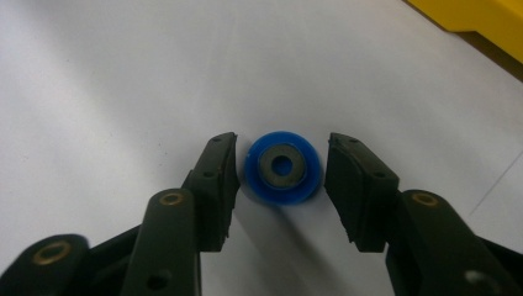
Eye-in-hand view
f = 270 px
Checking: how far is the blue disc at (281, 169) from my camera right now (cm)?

10.5

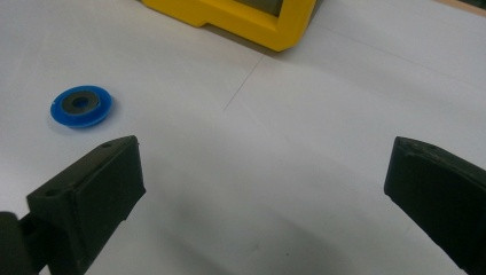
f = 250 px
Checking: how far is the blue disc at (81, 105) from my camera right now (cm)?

13.2

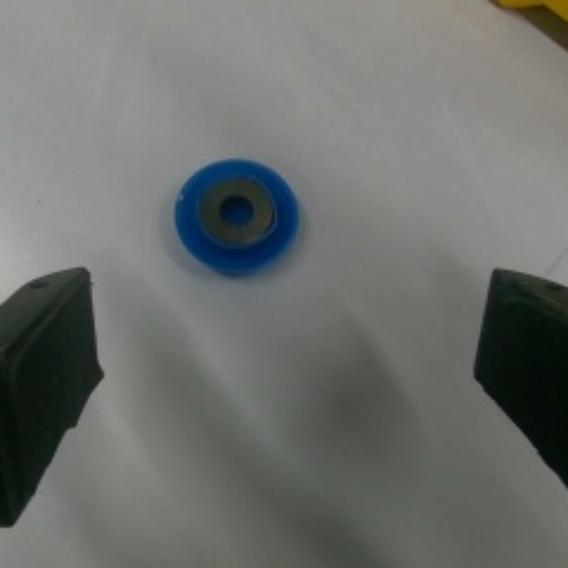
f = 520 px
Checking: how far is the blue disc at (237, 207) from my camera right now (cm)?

12.3

